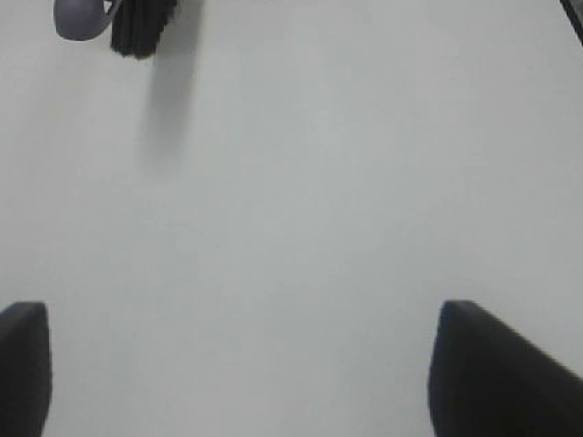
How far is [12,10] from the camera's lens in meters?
0.529

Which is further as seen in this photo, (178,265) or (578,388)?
(178,265)

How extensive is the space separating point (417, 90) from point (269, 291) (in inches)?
8.56

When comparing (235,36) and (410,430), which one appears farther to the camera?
(235,36)

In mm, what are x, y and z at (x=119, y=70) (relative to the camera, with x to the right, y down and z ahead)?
(-129, -112, 502)

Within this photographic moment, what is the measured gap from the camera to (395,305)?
409 millimetres

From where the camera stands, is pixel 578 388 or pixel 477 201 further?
pixel 477 201

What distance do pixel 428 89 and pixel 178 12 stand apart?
0.211m

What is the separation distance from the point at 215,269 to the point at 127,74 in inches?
7.22

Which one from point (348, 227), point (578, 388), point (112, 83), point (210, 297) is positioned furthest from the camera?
point (112, 83)

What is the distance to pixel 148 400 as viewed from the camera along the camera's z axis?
35.5cm

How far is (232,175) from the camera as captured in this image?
0.453 metres

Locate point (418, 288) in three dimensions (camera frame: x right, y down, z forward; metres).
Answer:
(0.075, 0.042, 0.418)

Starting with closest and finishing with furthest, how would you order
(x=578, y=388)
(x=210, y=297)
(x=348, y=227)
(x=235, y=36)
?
1. (x=578, y=388)
2. (x=210, y=297)
3. (x=348, y=227)
4. (x=235, y=36)

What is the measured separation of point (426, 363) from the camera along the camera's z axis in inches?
15.30

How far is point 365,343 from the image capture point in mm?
391

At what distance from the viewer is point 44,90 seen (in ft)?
1.574

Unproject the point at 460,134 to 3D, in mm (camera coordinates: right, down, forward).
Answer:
(122, -61, 504)

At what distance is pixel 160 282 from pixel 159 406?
7.4 centimetres

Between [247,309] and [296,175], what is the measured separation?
0.356 feet

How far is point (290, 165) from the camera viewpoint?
46.5 cm

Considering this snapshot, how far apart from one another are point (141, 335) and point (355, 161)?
191mm

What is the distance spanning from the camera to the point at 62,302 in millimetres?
381
